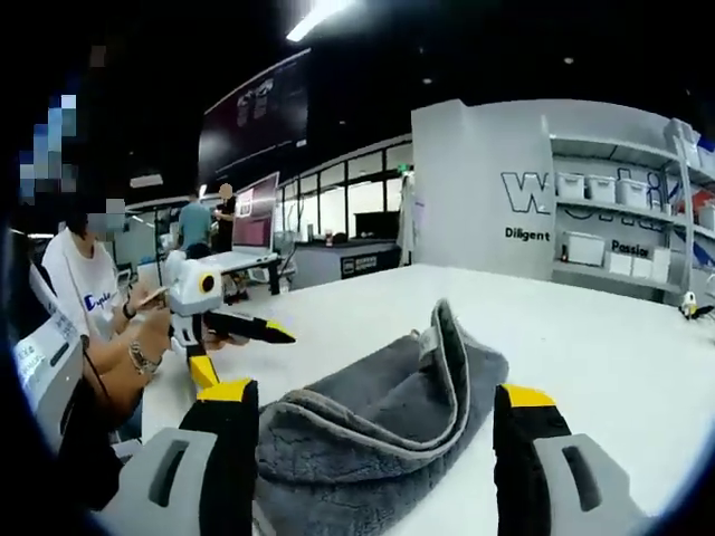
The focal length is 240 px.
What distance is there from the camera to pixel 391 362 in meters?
0.333

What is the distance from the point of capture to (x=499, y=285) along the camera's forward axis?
79.2 cm

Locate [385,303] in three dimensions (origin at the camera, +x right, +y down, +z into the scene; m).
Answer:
(0.043, 0.070, 0.640)

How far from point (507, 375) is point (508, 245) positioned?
8.218 feet

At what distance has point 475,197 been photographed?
8.014 feet

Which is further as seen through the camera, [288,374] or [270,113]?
[270,113]

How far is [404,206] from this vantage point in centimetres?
267.7

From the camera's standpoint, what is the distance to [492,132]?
2.104m

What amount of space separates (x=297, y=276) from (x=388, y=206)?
203.8cm

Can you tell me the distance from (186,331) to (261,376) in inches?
5.41

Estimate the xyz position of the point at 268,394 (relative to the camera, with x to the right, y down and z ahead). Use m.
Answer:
(-0.134, 0.155, 0.264)

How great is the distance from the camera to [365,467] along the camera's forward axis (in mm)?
127

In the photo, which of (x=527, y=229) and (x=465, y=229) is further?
(x=465, y=229)

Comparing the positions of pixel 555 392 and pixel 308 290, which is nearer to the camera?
pixel 555 392

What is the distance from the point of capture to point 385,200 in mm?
3964

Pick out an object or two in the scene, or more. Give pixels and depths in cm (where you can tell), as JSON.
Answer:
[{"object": "white shirt", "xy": [84, 290]}, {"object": "towel", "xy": [391, 419], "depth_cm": 19.0}]

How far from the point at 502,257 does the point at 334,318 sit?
2.447 metres

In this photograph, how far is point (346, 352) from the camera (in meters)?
0.386
